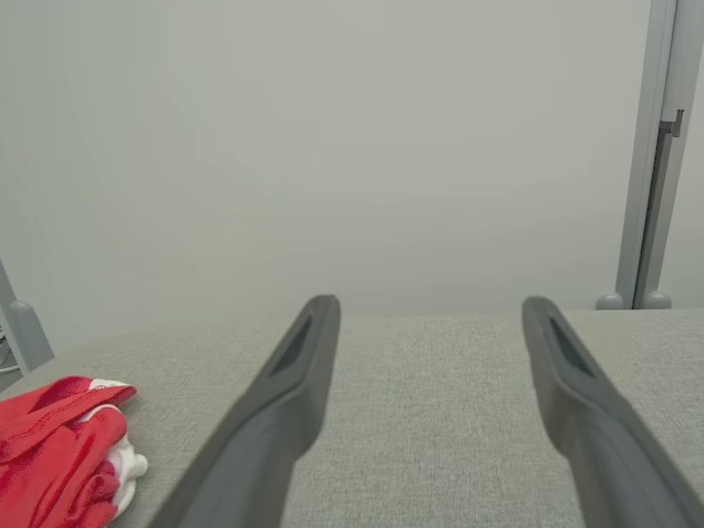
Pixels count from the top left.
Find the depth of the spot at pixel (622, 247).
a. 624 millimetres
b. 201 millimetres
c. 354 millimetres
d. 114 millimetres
a
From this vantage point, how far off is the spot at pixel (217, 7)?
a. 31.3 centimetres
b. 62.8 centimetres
b
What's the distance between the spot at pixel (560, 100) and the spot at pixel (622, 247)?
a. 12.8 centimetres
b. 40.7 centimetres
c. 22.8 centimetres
c
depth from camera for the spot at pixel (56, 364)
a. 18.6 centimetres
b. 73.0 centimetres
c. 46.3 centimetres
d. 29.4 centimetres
c
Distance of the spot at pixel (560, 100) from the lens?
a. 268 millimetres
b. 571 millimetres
b
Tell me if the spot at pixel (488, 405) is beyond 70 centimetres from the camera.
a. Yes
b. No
b
